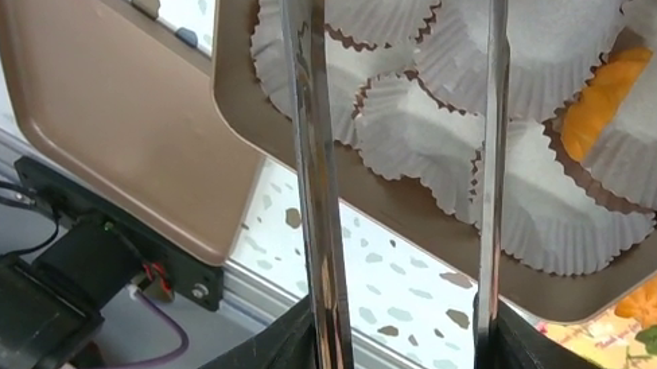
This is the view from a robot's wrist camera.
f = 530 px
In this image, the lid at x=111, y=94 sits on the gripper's left.
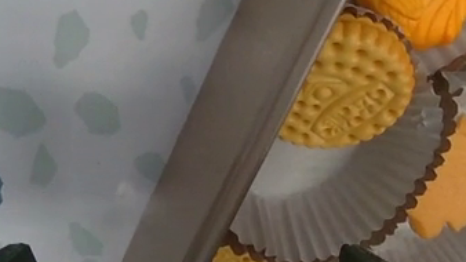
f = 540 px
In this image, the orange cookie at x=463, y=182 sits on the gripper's right.
